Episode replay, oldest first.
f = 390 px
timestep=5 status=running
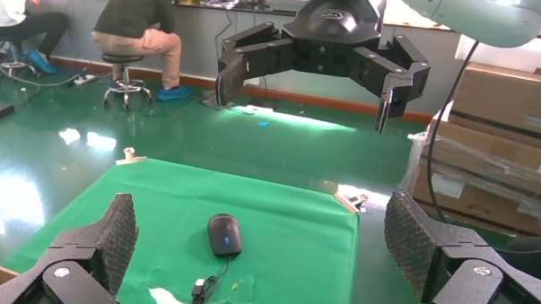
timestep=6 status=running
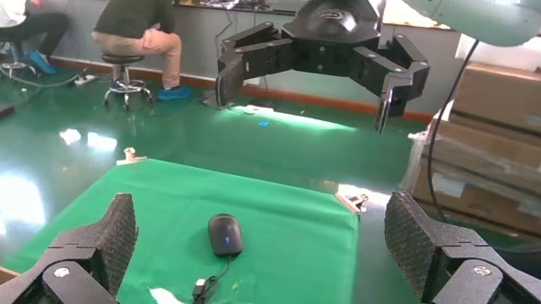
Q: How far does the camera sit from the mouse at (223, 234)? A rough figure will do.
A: ~0.76 metres
